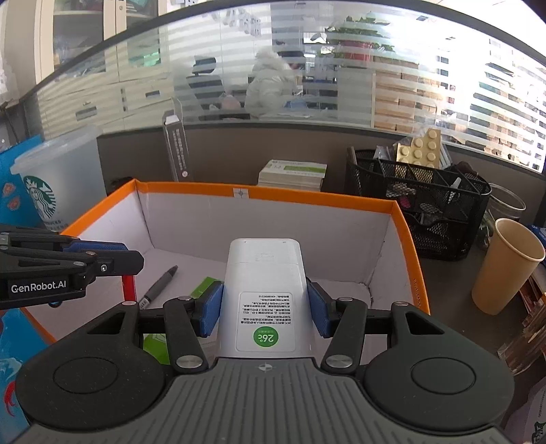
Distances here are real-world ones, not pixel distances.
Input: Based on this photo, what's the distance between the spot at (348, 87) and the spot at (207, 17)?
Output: 25.1 cm
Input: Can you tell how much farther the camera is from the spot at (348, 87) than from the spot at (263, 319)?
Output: 19.4 cm
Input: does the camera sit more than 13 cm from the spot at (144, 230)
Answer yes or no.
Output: yes
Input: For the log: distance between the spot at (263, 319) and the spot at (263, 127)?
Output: 32.7 cm
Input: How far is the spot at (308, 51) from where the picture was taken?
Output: 29.7 cm
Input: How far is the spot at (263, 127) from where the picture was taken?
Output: 37.6 cm
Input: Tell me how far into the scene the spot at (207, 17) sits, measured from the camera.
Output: 29.7 cm
